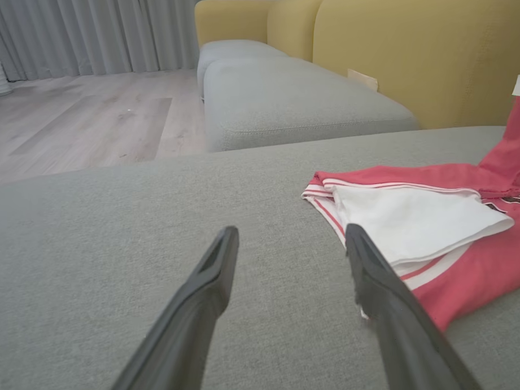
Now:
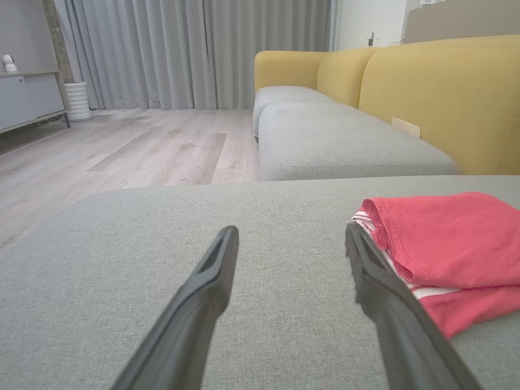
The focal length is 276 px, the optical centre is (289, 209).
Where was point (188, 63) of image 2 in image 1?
[118, 18]
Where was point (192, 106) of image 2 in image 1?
[129, 69]
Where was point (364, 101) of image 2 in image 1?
[318, 53]
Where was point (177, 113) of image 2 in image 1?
[113, 78]
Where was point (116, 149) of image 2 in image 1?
[41, 126]
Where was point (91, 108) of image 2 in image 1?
[10, 80]
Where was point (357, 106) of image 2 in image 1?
[310, 59]
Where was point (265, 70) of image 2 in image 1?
[207, 23]
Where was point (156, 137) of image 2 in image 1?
[90, 109]
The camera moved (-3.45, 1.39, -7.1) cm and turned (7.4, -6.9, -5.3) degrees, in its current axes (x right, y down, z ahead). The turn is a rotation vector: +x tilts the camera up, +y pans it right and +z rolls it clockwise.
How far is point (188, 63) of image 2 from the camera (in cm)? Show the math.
Same point in image 1: (118, 18)
Lens distortion: too large to triangulate
Depth ≈ 335.9 cm
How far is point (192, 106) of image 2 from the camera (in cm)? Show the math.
Same point in image 1: (129, 69)
Lens distortion: small
With the camera's turn undone = (129, 69) rotated by (-7.4, 6.9, 5.3) degrees = (188, 106)
Shift in x = 188 - 192 = -4 px, too small to triangulate
Depth ≈ 357.0 cm
